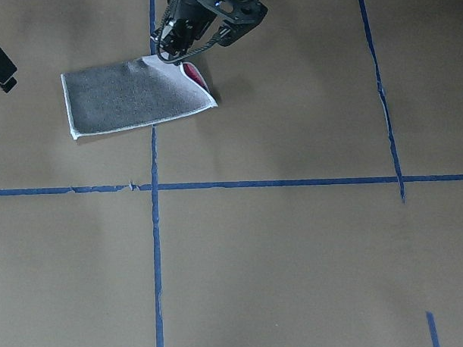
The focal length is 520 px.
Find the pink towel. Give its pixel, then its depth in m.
(145, 90), 0.889 m
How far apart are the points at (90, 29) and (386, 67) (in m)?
0.540
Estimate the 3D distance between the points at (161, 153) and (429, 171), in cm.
44.4
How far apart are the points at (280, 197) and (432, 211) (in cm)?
24.4
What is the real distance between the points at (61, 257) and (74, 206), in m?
0.080
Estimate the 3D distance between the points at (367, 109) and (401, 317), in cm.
34.2
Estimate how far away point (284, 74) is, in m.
0.928
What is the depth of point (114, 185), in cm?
83.1
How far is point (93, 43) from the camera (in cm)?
93.7
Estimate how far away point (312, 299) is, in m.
0.776
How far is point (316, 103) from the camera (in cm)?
91.1
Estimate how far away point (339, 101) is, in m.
0.914
